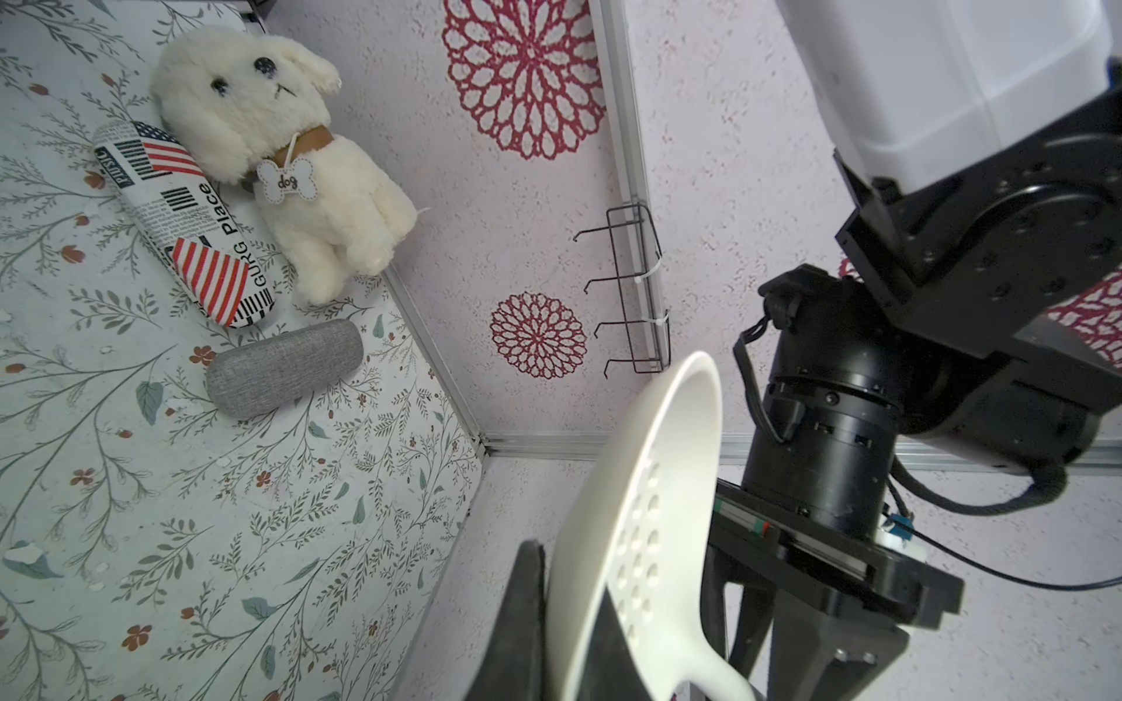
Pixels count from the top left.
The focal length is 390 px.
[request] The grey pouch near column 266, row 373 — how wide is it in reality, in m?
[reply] 0.061 m
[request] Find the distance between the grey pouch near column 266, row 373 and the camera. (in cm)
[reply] 37.7 cm
